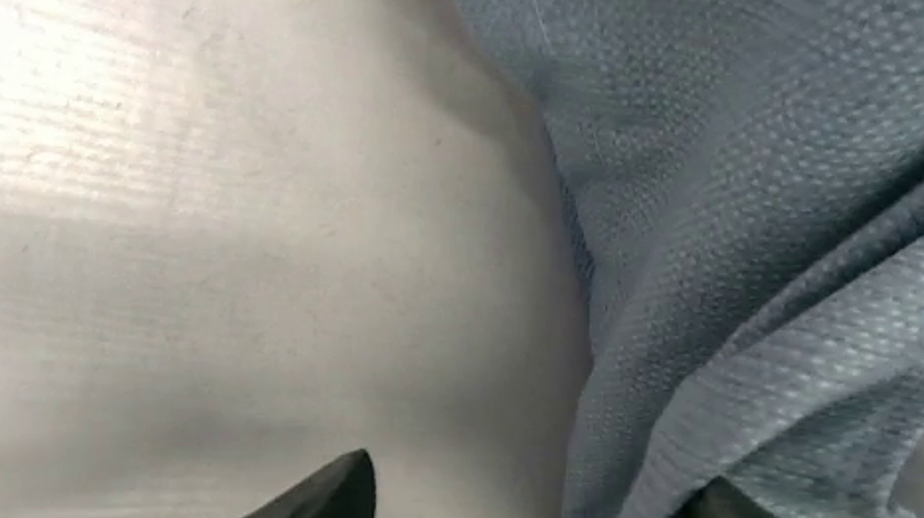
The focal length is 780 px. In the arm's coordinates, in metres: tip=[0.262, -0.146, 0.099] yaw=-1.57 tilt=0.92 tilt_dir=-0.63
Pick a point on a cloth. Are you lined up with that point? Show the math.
Cloth: pixel (849, 119)
Going straight down, the gripper lands at: (349, 388)
Error right in the picture ≈ 0.035 m
Error up in the picture ≈ 0.062 m
Picture right, in the arm's axes = (cos(yaw), sin(yaw)) = (cos(-1.57), sin(-1.57)) = (0.001, -1.000)
Picture up, in the arm's axes = (-sin(yaw), cos(yaw)) = (1.000, 0.001)
Move = error right * picture right + error up * picture up = 0.035 * (0.001, -1.000) + 0.062 * (1.000, 0.001) = (0.062, -0.035) m
New position = tip + move = (0.262, -0.146) + (0.062, -0.035) = (0.324, -0.181) m
Length of the move = sqrt(0.062^2 + (-0.035)^2) = 0.071 m
Lined up (within 0.02 m)? 0.071 >= 0.02, so no
